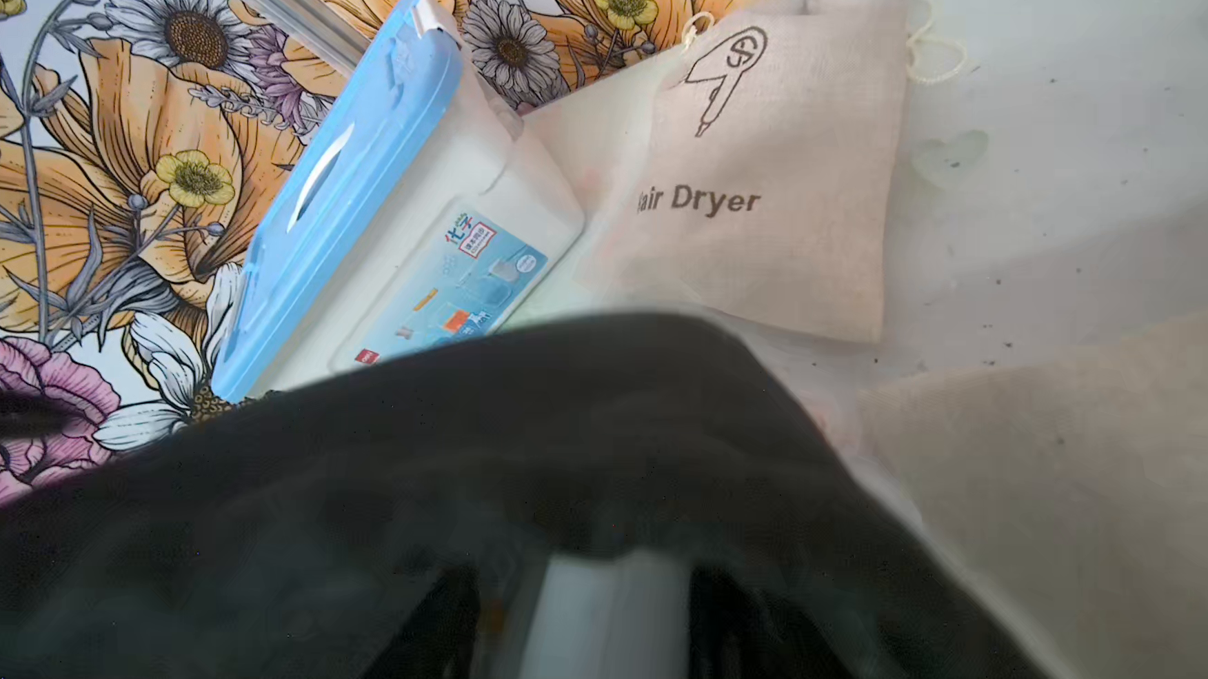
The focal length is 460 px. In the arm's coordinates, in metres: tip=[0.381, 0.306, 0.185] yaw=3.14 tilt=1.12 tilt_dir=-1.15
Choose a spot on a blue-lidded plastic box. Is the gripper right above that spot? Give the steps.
Blue-lidded plastic box: pixel (381, 191)
Going straight down, the gripper lands at: (846, 585)
Gap right in the image ≈ -0.193 m
Gap up in the image ≈ 0.211 m
Image right, in the arm's axes = (cos(yaw), sin(yaw)) = (cos(3.14), sin(3.14)) = (-1.000, 0.002)
Image up, in the arm's axes = (-sin(yaw), cos(yaw)) = (-0.002, -1.000)
Move = gap right × image right + gap up × image up = -0.193 × (-1.000, 0.002) + 0.211 × (-0.002, -1.000) = (0.193, -0.211) m
New position = tip + move = (0.381, 0.306) + (0.193, -0.211) = (0.574, 0.095) m
Distance to move = √(0.193² + (-0.211)²) = 0.286 m
Lined up (within 0.02 m)? 0.286 ≥ 0.02, so no
